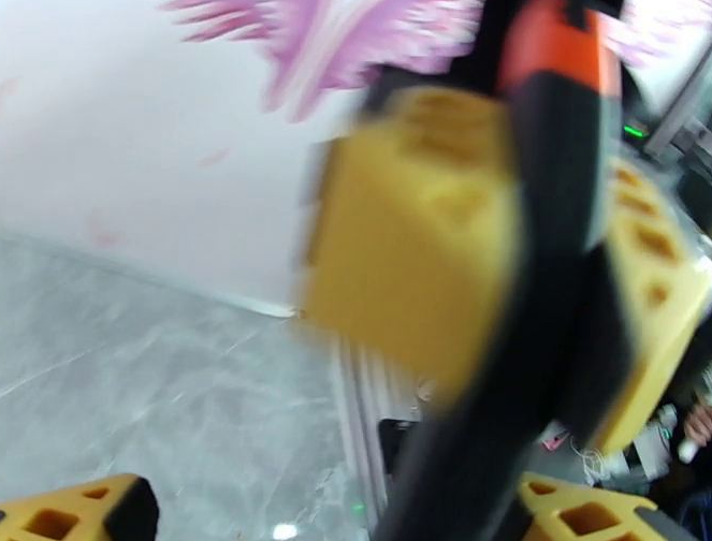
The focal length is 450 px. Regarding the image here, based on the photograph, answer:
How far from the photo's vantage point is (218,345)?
515 mm

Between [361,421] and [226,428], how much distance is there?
7.12 inches

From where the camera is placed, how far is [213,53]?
16.99 inches

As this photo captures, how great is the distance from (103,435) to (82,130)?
0.348m

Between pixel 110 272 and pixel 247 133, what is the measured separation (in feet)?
0.781

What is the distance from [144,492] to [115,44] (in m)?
0.480

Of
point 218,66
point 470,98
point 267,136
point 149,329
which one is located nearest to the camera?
point 470,98

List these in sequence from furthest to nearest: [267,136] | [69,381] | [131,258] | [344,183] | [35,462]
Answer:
1. [131,258]
2. [267,136]
3. [69,381]
4. [35,462]
5. [344,183]

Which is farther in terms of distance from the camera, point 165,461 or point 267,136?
point 267,136

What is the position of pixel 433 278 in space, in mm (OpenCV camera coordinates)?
(8, 1, 46)

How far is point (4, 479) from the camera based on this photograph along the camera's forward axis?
0.266 metres

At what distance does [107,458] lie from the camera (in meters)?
0.345

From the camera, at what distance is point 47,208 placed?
1.623ft

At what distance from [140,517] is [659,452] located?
119.5 centimetres

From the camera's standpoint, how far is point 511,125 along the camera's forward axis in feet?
0.215

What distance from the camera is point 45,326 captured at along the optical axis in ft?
1.292

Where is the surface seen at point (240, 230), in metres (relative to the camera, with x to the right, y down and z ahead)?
(-0.154, -0.054, 0.591)

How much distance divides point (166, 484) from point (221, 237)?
33.7 centimetres

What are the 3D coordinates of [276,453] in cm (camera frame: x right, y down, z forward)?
(-8.3, 19.7, 45.5)

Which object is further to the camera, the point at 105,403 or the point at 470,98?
the point at 105,403

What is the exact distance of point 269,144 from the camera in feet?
1.707

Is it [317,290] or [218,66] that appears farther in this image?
[218,66]

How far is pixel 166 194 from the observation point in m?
0.530
